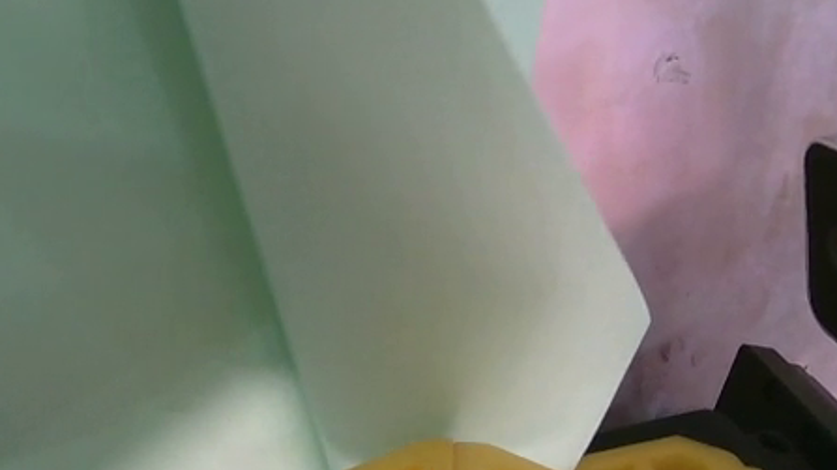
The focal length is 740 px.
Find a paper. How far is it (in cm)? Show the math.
Location: (454, 287)
Endpoints: (228, 146), (510, 56)
Apparent size = sqrt((510 - 228)^2 + (146 - 56)^2) = 296 px
Real size ≈ 3.4 cm
Distance from the camera = focal length * real size / apparent size = 740 * 3.4 / 296 = 8.5 cm
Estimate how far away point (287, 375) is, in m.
0.108
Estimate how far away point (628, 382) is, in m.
0.176
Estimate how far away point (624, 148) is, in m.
0.150
